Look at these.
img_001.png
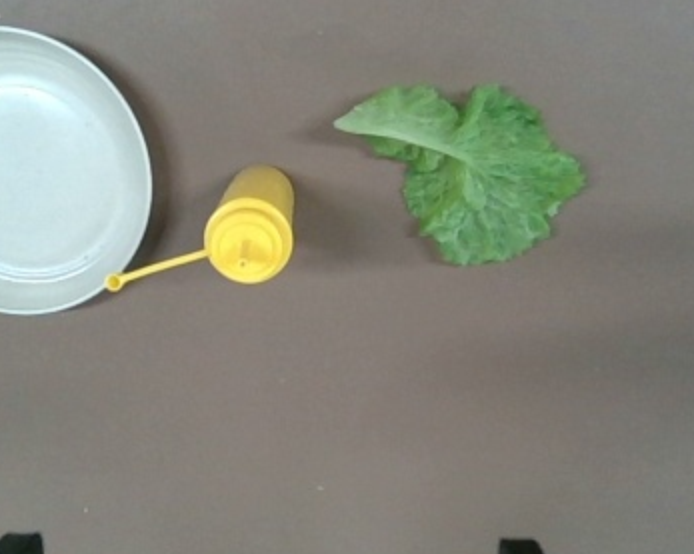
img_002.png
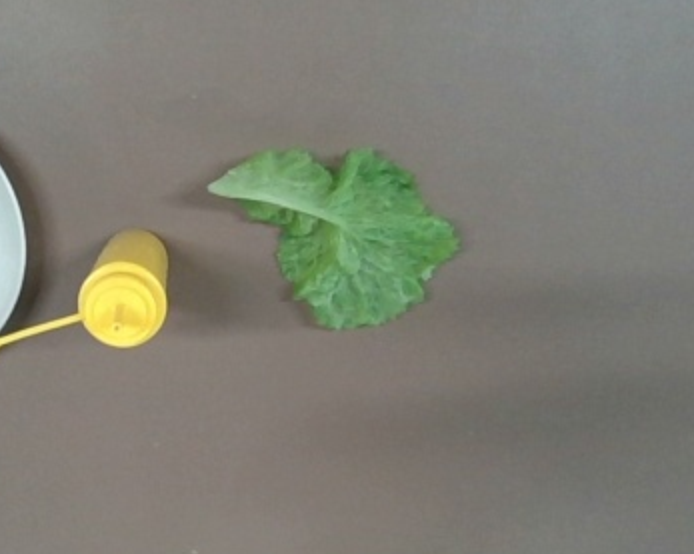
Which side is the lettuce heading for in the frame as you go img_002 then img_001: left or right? Right.
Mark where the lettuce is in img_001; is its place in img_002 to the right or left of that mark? Left.
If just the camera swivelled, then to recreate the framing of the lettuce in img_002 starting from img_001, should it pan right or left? Right.
